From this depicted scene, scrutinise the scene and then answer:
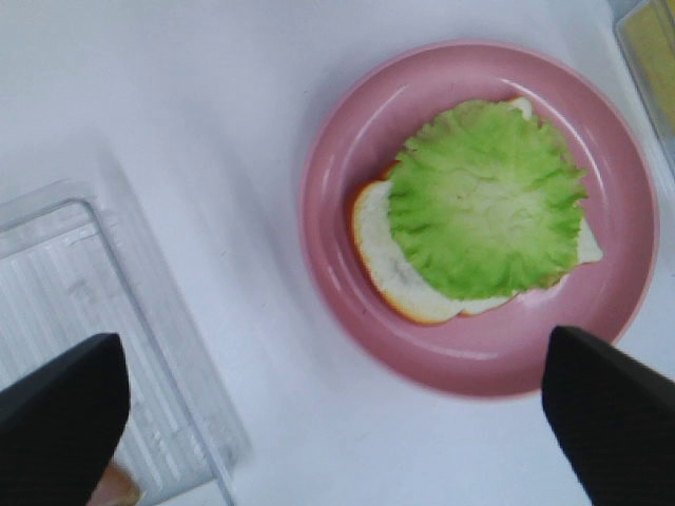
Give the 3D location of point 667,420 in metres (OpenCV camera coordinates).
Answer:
(0.052, 0.030, 0.082)

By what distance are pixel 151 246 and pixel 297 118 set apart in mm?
117

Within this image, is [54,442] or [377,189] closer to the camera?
[54,442]

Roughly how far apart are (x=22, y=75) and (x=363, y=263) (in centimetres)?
22.7

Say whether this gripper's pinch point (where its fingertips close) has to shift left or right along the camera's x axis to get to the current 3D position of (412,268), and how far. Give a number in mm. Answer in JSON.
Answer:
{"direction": "right", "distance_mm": 44}

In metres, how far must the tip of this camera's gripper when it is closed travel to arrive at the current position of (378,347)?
0.188

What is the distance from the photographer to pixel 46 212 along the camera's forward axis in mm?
311

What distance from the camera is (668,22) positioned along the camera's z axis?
28.3 cm

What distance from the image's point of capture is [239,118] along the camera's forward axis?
31.5cm

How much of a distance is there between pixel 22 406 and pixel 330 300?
0.729ft

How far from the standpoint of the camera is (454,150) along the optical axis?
0.961ft

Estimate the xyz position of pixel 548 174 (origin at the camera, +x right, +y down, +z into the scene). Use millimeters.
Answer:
(122, -32, 300)

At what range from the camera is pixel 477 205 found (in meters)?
0.292

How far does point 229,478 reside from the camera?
1.048 ft

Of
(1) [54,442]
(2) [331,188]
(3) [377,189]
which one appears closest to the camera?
(1) [54,442]

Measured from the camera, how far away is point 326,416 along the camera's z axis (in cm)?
32.3

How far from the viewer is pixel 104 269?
1.031ft

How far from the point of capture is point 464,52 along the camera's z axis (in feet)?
0.972

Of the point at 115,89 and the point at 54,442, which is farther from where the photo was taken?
the point at 115,89

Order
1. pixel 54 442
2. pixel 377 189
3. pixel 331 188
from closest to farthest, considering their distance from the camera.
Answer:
pixel 54 442, pixel 377 189, pixel 331 188

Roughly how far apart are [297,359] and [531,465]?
0.529 ft

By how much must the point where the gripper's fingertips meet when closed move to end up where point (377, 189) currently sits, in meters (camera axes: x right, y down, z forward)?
(0.023, -0.054, 0.168)

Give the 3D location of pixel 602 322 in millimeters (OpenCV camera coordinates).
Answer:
(158, 55, 311)

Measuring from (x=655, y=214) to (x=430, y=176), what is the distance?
131mm

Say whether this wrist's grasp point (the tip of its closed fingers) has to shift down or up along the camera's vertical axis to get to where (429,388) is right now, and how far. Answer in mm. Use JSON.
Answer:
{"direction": "down", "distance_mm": 60}

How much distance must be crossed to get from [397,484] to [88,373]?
0.273 m
